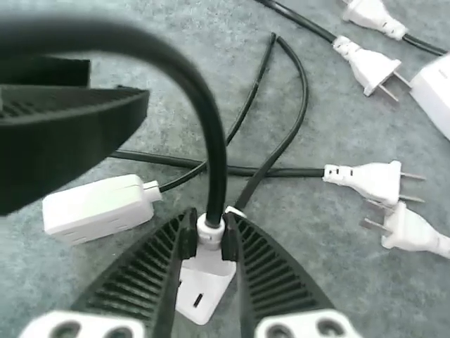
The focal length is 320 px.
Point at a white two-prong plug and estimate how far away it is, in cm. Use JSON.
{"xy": [405, 229], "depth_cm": 15.9}
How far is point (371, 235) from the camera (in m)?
0.172
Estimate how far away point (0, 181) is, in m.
0.064
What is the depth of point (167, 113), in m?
0.202
